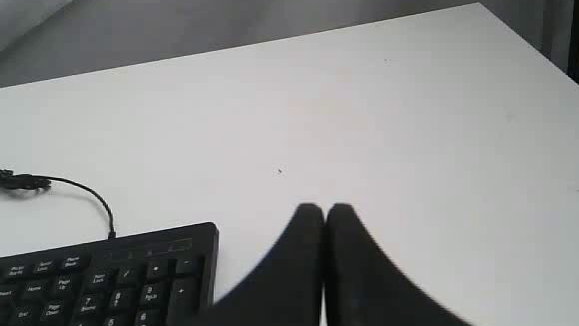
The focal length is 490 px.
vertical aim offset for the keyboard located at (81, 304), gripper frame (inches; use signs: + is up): -5
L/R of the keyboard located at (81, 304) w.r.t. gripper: left
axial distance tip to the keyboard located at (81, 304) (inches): 6
